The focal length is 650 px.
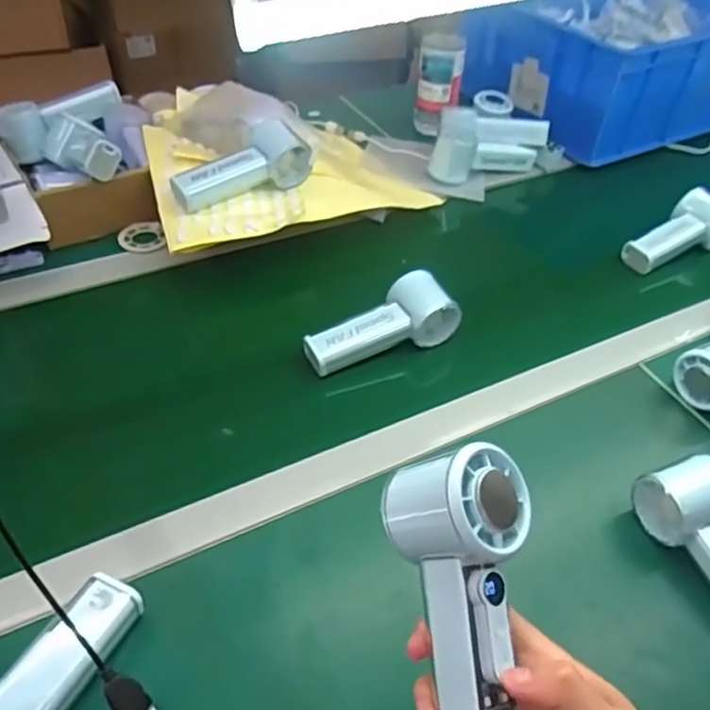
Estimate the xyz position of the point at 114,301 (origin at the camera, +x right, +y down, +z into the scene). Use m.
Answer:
(-0.293, -0.065, 0.788)

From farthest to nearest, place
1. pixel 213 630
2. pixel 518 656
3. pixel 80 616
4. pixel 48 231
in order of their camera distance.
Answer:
pixel 48 231 > pixel 213 630 > pixel 80 616 > pixel 518 656

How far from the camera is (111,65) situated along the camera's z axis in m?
2.360

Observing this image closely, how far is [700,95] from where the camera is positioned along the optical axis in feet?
3.199

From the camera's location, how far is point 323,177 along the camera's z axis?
773 millimetres

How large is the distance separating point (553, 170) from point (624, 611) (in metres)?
0.665

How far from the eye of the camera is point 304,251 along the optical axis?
2.726 ft

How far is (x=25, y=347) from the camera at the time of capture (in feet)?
2.439

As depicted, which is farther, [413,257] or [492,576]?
[413,257]

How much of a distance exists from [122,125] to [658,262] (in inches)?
26.70

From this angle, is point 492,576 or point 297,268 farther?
point 297,268

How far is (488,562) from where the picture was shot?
1.022ft

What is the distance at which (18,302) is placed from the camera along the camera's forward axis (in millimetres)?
683

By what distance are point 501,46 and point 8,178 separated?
756 millimetres

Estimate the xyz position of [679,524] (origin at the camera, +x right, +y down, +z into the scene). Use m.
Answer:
(0.239, 0.125, 0.475)

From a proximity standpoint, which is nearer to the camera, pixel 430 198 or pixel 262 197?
pixel 262 197

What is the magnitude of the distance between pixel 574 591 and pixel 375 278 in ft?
1.568

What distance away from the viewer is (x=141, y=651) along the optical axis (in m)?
0.426

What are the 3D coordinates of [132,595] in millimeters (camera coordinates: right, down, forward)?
(-146, 158, 426)

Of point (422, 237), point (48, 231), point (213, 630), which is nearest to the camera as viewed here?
point (213, 630)

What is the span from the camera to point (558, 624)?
0.459 meters

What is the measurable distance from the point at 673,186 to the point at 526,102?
0.289 meters

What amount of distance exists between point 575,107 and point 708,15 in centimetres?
50.0
